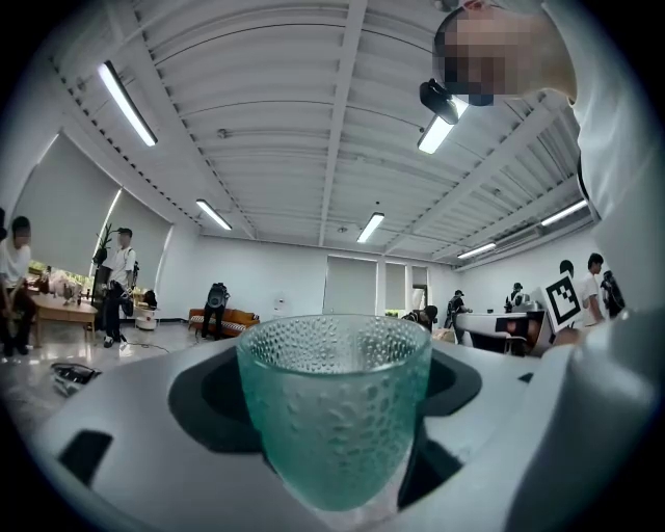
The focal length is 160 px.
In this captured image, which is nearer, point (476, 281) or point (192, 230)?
point (192, 230)

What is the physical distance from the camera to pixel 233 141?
1.45 meters

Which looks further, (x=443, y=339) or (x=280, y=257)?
(x=280, y=257)

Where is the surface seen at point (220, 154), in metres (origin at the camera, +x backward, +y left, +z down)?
(-1.605, 1.503, -1.480)

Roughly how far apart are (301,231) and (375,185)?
7.363ft

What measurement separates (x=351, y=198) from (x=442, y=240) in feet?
8.60

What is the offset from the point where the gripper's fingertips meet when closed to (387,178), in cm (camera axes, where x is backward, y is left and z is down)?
(-186.7, -75.9, -124.9)

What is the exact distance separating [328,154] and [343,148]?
0.724 ft

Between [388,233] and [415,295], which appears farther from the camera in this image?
[415,295]

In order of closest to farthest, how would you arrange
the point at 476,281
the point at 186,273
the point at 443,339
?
the point at 443,339
the point at 186,273
the point at 476,281

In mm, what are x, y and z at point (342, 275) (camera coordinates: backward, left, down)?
(-4387, -287, 346)

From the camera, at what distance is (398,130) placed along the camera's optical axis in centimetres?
127.3

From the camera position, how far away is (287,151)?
165.4 cm

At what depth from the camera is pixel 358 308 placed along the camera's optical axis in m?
4.22

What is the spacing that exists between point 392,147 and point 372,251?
122.33 inches

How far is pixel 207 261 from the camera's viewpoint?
3.82 metres

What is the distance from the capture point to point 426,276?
4.82 meters

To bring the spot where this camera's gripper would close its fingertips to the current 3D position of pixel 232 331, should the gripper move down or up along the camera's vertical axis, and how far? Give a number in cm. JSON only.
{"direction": "down", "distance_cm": 147.7}

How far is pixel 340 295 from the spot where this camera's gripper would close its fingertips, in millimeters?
4213

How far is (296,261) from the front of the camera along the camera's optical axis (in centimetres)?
425.5

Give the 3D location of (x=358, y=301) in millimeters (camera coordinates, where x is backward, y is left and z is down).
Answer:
(-4266, -747, 1067)

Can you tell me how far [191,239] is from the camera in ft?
11.73

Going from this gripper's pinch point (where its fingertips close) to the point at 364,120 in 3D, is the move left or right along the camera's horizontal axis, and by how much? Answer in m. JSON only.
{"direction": "right", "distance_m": 0.311}

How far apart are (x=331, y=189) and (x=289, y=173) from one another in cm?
69.3

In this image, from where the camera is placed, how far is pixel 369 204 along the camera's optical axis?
2.61 metres

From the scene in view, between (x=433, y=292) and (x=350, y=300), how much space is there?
280.8 cm

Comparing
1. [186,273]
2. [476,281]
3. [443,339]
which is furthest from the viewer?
[476,281]
